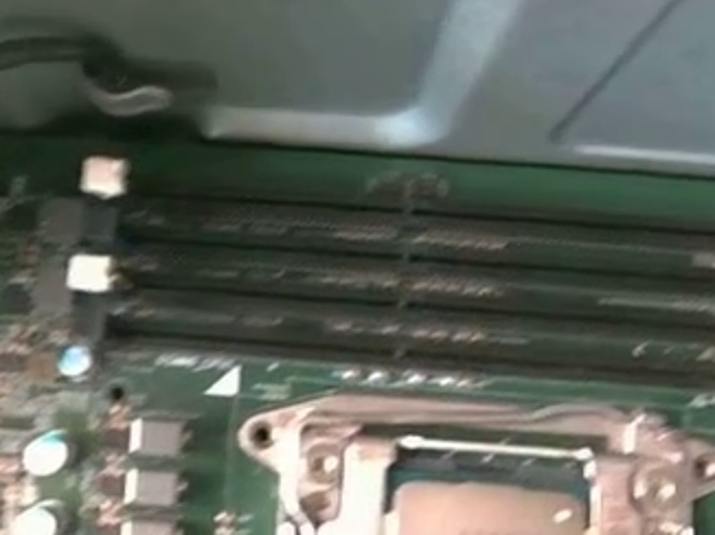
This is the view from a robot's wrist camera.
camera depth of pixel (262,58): 16.3 centimeters
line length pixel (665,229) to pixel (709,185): 1.5 centimeters
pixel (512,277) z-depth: 19.2 centimeters
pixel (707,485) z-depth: 18.8 centimeters
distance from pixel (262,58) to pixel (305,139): 3.5 centimeters
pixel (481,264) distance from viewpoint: 19.2 centimeters
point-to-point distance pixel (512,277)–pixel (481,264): 0.7 centimeters
